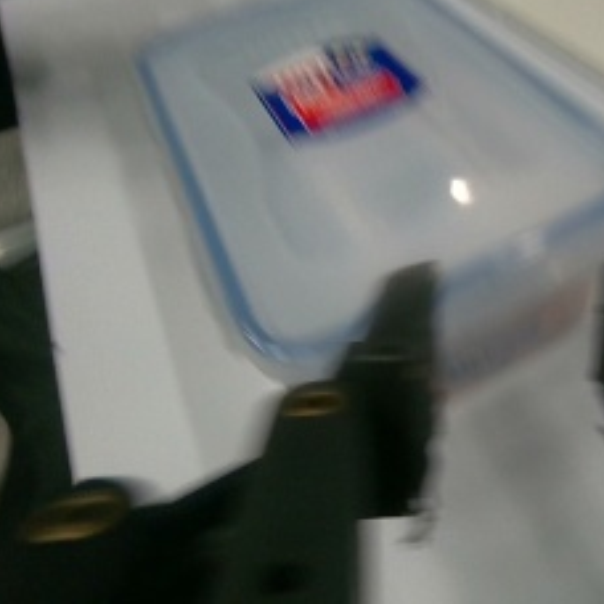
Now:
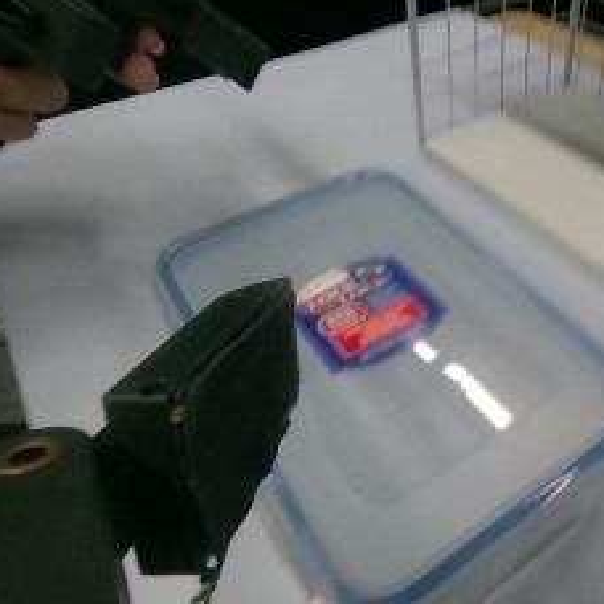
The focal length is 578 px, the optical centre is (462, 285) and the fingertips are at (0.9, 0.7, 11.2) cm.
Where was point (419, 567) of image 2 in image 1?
[347, 318]
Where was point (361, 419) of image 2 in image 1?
[315, 187]
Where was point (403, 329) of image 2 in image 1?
[375, 105]
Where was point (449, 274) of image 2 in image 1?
[438, 58]
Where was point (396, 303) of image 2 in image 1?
[369, 78]
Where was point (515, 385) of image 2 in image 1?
[493, 161]
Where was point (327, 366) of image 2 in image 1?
[286, 140]
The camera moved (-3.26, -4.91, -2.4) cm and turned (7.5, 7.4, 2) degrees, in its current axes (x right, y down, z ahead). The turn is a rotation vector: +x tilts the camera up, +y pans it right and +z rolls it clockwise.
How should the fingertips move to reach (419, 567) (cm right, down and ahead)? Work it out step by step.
Same point in image 1: (347, 318)
Lens distortion: small
Without the rotation = (347, 318) rotated by (-7.5, -7.4, -2) degrees = (267, 403)
Parallax in y = 403 - 567 = -164 px
Pixels from centre = 403 - 285 = 118 px
Depth = (focal length * move down - pixels from centre * move ahead) / parallax = (578 * (-4.91) - 118 * (-2.4)) / (-164) = (-2837.98 - (-283.2)) / (-164) = -2554.78 / (-164) = 15.6 cm
Right of the camera = (x - centre x) * depth / focal length = (419 - 462) * 15.6 / 578 = -1.2 cm
Down from the camera = (y - centre y) * depth / focal length = (567 - 285) * 15.6 / 578 = 7.6 cm
Offset = (right, down, depth) - fingertips = (-1.2, 7.6, 15.6) - (0.9, 0.7, 11.2) = (-2.1, 6.9, 4.4) cm
Between the fingers? no
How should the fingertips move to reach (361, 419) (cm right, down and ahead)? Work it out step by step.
Same point in image 1: (315, 187)
Lens distortion: small
Without the rotation = (315, 187) rotated by (-7.5, -7.4, -2) degrees = (233, 268)
Parallax in y = 268 - 419 = -151 px
Pixels from centre = 268 - 285 = -17 px
Depth = (focal length * move down - pixels from centre * move ahead) / parallax = (578 * (-4.91) - (-17) * (-2.4)) / (-151) = (-2837.98 - 40.8) / (-151) = -2878.78 / (-151) = 19.1 cm
Right of the camera = (x - centre x) * depth / focal length = (361 - 462) * 19.1 / 578 = -3.3 cm
Down from the camera = (y - centre y) * depth / focal length = (419 - 285) * 19.1 / 578 = 4.4 cm
Offset = (right, down, depth) - fingertips = (-3.3, 4.4, 19.1) - (0.9, 0.7, 11.2) = (-4.2, 3.7, 7.9) cm
Between the fingers? no
